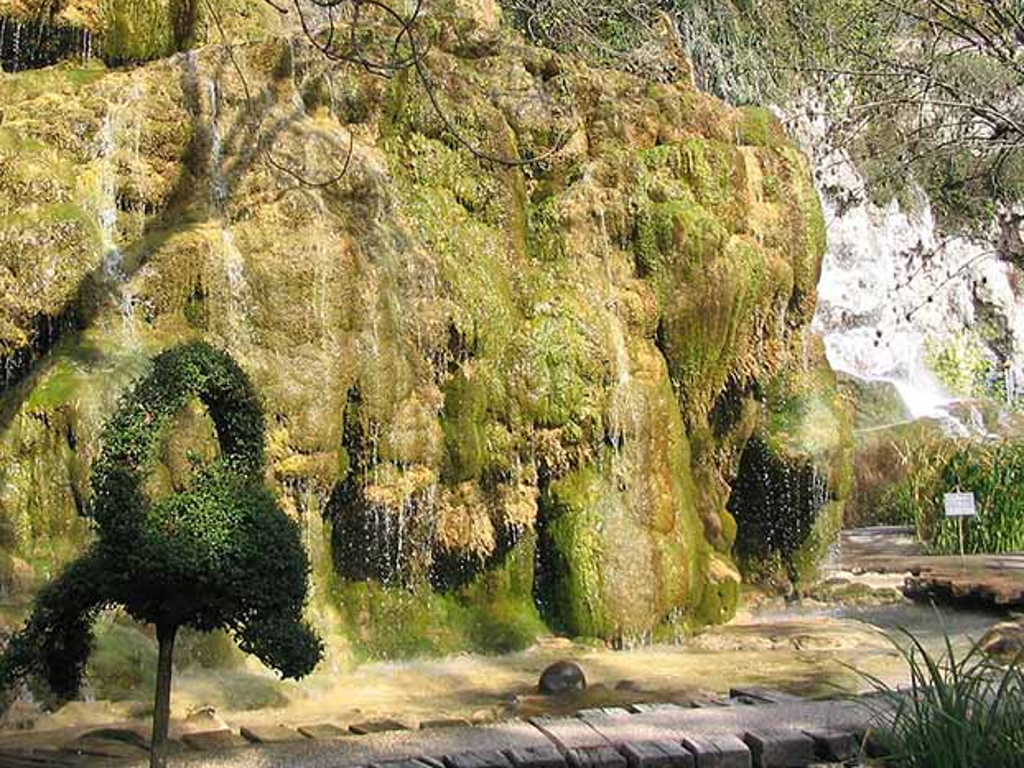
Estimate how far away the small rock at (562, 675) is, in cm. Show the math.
Edge pixels: (538, 679), (587, 679)
Real span ≈ 29.6 cm
Span in pixels = 587 - 538 = 49 px
Focal length ≈ 1420 px
Depth = focal length * real span / span in pixels = 1420 * 29.6 / 49 = 857.8 cm
